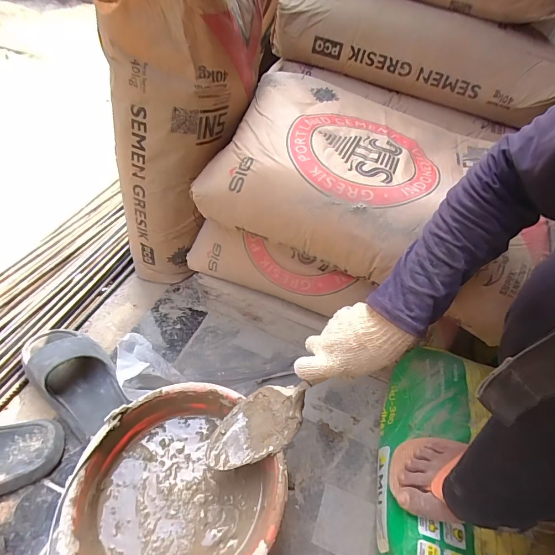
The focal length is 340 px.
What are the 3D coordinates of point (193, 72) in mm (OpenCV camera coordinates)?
(-122, -298, 501)

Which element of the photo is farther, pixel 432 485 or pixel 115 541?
pixel 432 485

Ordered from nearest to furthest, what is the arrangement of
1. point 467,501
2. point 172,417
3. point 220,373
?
point 467,501 → point 172,417 → point 220,373

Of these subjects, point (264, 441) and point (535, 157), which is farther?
point (264, 441)

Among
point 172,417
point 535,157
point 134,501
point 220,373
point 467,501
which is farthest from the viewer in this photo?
point 220,373

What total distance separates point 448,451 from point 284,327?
13.61 inches

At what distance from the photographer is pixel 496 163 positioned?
362 mm

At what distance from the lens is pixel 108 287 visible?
804 millimetres

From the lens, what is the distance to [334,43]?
27.78 inches

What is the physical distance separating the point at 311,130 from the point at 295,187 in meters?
0.128

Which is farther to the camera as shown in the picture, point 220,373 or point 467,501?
point 220,373

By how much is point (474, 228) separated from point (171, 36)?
18.27 inches

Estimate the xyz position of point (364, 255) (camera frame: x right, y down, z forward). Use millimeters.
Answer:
(125, -31, 494)

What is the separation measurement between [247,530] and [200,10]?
660 millimetres

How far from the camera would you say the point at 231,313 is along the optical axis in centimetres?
74.5

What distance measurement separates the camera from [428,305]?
388 mm

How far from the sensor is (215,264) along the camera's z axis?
68.2 cm

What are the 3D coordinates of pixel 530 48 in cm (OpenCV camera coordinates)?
(49.5, -44.7, 67.3)

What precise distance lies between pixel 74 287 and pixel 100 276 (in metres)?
0.060

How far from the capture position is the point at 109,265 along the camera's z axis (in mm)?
816

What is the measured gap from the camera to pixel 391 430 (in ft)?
1.826

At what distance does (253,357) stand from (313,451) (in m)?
0.208

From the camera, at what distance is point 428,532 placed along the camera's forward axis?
1.446ft
